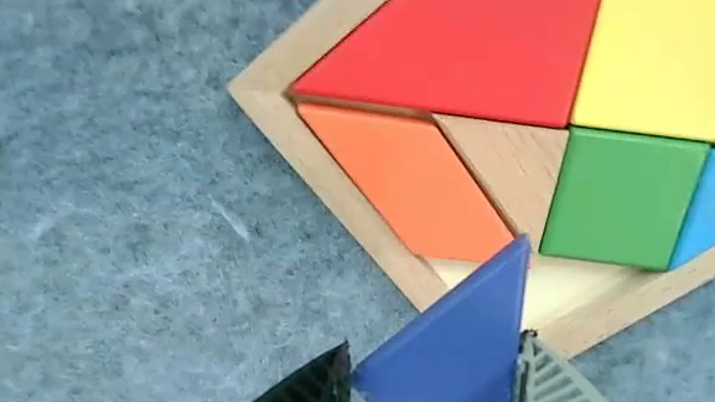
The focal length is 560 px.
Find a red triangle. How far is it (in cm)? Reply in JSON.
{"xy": [462, 44], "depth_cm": 13.2}
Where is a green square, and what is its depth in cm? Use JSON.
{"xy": [623, 191], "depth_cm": 14.6}
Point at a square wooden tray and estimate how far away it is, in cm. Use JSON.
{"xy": [270, 107], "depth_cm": 14.1}
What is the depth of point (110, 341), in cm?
18.2
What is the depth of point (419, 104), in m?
0.138
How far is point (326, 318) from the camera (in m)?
0.176
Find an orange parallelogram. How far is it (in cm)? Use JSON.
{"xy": [407, 181], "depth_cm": 14.8}
